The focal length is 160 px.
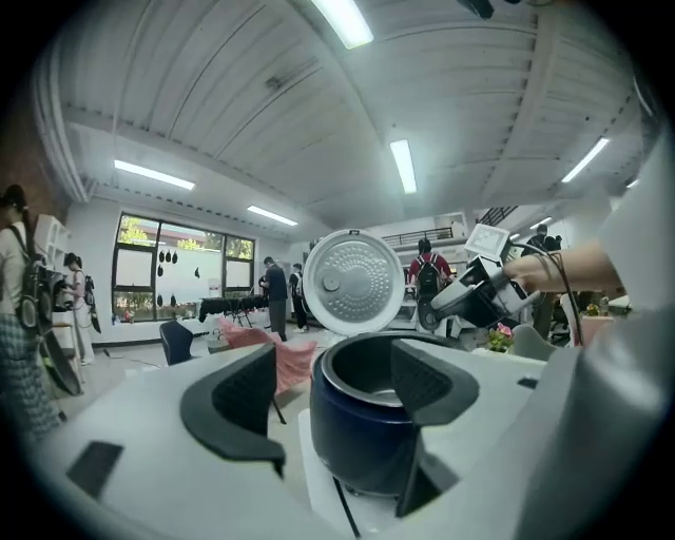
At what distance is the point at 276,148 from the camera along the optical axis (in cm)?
173.7

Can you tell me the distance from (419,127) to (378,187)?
1379 millimetres

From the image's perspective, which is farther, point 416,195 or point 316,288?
point 416,195

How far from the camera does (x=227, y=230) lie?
3502 millimetres

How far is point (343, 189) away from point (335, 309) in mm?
2927

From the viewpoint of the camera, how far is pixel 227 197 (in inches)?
102.13

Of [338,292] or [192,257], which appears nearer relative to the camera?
[338,292]

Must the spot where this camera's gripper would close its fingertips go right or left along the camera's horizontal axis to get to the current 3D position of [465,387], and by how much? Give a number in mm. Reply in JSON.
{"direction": "right", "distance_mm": 36}

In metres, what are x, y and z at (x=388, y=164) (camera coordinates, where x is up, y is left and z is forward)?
(1.577, -0.807, 2.131)

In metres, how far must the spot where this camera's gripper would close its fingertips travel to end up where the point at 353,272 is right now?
0.289

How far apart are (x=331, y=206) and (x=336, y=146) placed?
5.654ft

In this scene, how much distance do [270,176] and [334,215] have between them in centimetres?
198.6

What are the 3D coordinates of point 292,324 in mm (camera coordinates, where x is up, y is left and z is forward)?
(-1533, 1148, 3992)

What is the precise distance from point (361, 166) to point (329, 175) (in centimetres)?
54.2

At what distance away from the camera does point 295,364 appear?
3.837ft

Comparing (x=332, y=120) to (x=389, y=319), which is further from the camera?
(x=332, y=120)

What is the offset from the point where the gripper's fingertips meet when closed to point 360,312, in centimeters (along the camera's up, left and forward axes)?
(-6.1, -5.1, 27.1)

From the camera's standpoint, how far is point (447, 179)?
2355mm

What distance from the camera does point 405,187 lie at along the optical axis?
7.163 feet

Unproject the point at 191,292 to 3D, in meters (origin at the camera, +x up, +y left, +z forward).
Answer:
(-0.584, 3.215, 2.794)

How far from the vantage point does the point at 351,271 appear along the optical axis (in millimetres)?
393

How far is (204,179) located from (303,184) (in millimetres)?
1675

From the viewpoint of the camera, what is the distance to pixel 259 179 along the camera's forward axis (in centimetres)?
234.0

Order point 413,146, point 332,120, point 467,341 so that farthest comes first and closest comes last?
point 467,341 → point 413,146 → point 332,120

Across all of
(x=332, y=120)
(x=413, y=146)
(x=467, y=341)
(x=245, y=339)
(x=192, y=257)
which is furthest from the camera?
(x=192, y=257)

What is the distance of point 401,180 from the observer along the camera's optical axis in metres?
2.032

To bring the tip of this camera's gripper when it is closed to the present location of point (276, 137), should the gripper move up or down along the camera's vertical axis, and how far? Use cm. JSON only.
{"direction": "up", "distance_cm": 163.0}
